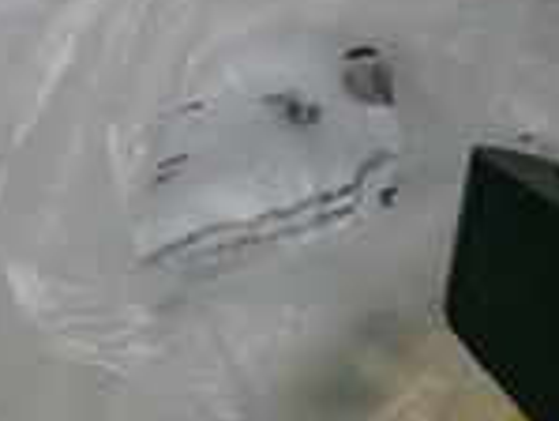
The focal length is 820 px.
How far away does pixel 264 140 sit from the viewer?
0.270 m

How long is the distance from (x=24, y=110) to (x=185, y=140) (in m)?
0.092

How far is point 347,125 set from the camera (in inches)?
11.27

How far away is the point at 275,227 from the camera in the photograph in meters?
0.246

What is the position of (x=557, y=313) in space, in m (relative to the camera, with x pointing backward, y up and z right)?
(-0.097, -0.011, 0.030)

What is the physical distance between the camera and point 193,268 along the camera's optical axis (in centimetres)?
22.5

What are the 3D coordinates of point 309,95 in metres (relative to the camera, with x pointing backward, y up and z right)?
(-0.289, 0.039, 0.009)

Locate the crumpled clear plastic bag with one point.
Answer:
[200, 197]

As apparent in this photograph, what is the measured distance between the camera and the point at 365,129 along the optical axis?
28.7 cm

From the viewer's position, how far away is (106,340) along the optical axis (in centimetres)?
13.3

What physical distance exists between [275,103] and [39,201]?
13.5cm

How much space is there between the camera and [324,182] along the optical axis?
26.6 cm

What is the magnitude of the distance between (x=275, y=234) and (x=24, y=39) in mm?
97

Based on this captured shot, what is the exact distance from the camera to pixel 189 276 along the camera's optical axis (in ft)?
0.728

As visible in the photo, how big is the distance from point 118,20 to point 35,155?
1.65 inches
